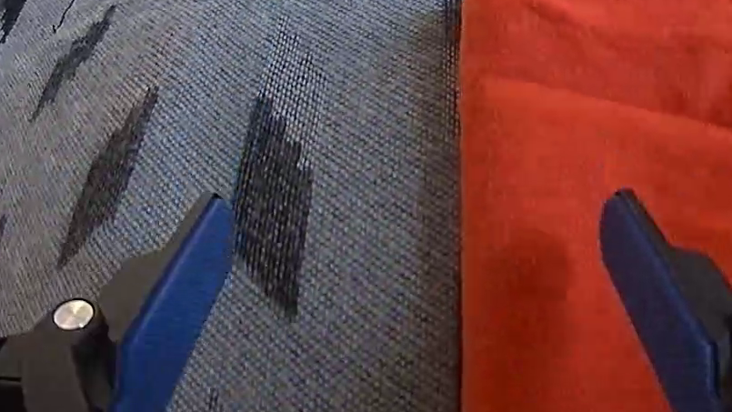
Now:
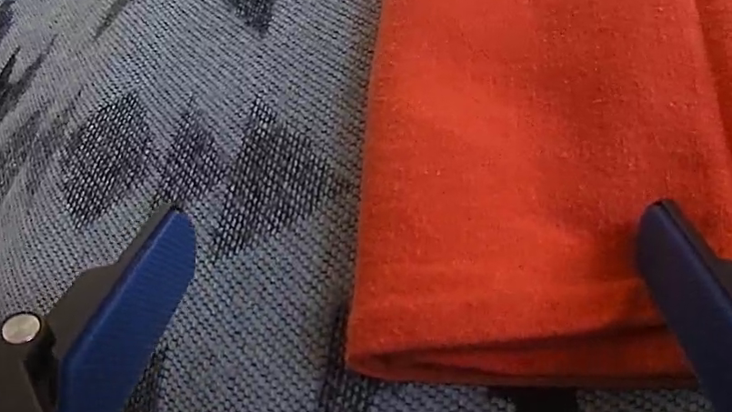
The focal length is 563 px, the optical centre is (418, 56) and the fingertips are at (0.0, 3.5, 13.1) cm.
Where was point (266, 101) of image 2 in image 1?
out of view
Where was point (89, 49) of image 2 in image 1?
[55, 281]
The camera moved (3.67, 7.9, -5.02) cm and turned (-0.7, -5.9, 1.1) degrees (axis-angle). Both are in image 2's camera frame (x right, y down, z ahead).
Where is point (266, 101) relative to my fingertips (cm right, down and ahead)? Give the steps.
In image 1: out of view, so can't triangulate
Depth ≈ 17.4 cm
Right of the camera = (x - centre x) × depth / focal length = (266 - 418) × 17.4 / 563 = -4.7 cm
Down from the camera = (y - centre y) × depth / focal length = (101 - 56) × 17.4 / 563 = 1.4 cm
Offset = (right, down, depth) - fingertips = (-4.7, 1.4, 17.4) - (0.0, 3.5, 13.1) = (-4.7, -2.1, 4.3) cm
Is that point where the fingertips would close? no
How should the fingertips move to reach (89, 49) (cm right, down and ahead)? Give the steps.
In image 1: (55, 281)
Lens distortion: too large to triangulate
Depth ≈ 21.4 cm
Right of the camera ≈ -14.2 cm
Down from the camera ≈ -0.3 cm
Offset = (right, down, depth) - fingertips = (-14.2, -0.3, 21.4) - (0.0, 3.5, 13.1) = (-14.2, -3.8, 8.3) cm
Is that point where the fingertips would close? no
